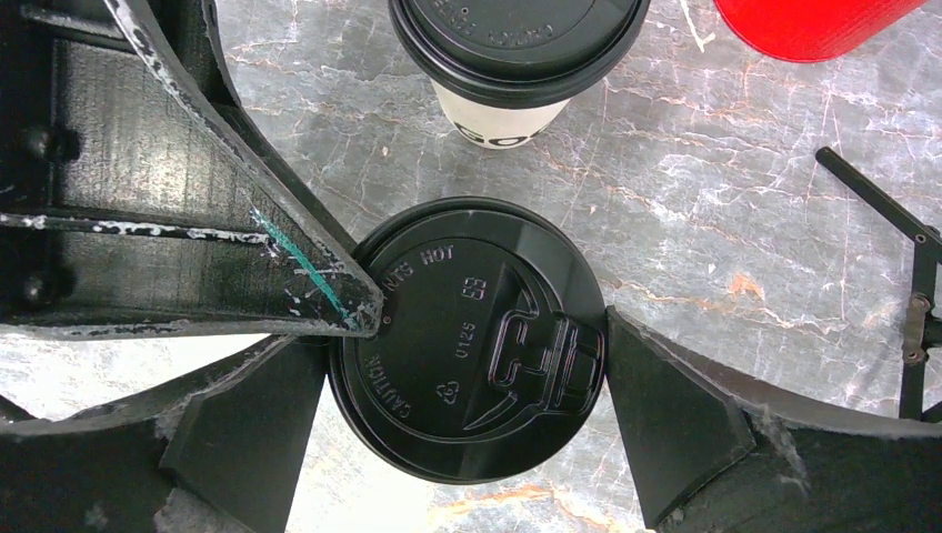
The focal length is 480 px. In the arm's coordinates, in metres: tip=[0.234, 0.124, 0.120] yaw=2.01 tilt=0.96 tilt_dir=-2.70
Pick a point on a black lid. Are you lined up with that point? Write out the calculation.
Black lid: at (466, 389)
Where the gripper would land if lowered straight down: (463, 322)
Gap right in the image ≈ 0.001 m
Gap up in the image ≈ -0.019 m
Image right, in the arm's axes = (cos(yaw), sin(yaw)) = (cos(2.01), sin(2.01)) = (-0.425, 0.905)
Image up, in the arm's axes = (-sin(yaw), cos(yaw)) = (-0.905, -0.425)
Move = gap right · image right + gap up · image up = 0.001 · (-0.425, 0.905) + (-0.019) · (-0.905, -0.425) = (0.017, 0.009) m
Goal = tip + move = (0.234, 0.124) + (0.017, 0.009) = (0.251, 0.133) m
Distance to move = √(0.017² + 0.009²) = 0.019 m
Lined up (within 0.02 m)? 0.019 < 0.02, so yes
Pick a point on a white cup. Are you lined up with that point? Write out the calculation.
White cup: at (499, 128)
Where the gripper would land if lowered straight down: (463, 322)
Gap right in the image ≈ 0.015 m
Gap up in the image ≈ 0.084 m
Image right, in the arm's axes = (cos(yaw), sin(yaw)) = (cos(2.01), sin(2.01)) = (-0.425, 0.905)
Image up, in the arm's axes = (-sin(yaw), cos(yaw)) = (-0.905, -0.425)
Move = gap right · image right + gap up · image up = 0.015 · (-0.425, 0.905) + 0.084 · (-0.905, -0.425) = (-0.082, -0.022) m
Goal = tip + move = (0.234, 0.124) + (-0.082, -0.022) = (0.152, 0.102) m
Distance to move = √((-0.082)² + (-0.022)²) = 0.085 m
Lined up (within 0.02 m)? 0.085 ≥ 0.02, so no
